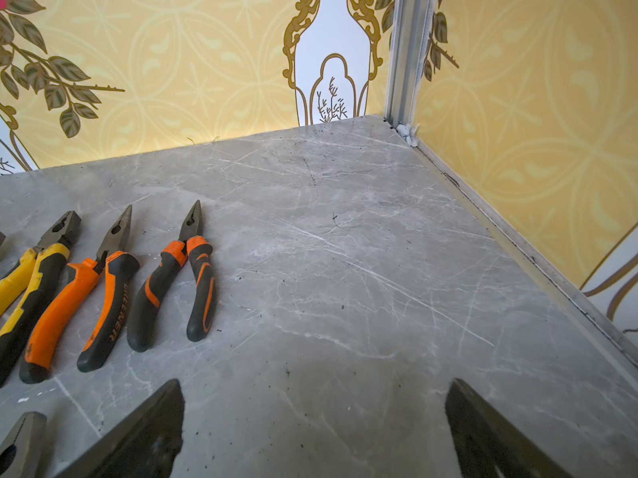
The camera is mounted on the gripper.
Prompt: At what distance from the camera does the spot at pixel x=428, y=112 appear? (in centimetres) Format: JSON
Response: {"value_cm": 45.0}

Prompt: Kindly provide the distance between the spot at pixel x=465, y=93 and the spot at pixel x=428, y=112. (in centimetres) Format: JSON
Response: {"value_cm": 7.6}

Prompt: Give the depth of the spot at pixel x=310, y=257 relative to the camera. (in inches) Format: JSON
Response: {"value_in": 9.6}

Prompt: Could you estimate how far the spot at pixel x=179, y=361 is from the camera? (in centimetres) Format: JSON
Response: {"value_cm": 18.3}

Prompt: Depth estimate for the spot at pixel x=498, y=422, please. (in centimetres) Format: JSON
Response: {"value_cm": 7.4}

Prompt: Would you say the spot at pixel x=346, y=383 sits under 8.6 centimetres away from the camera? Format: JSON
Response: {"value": false}

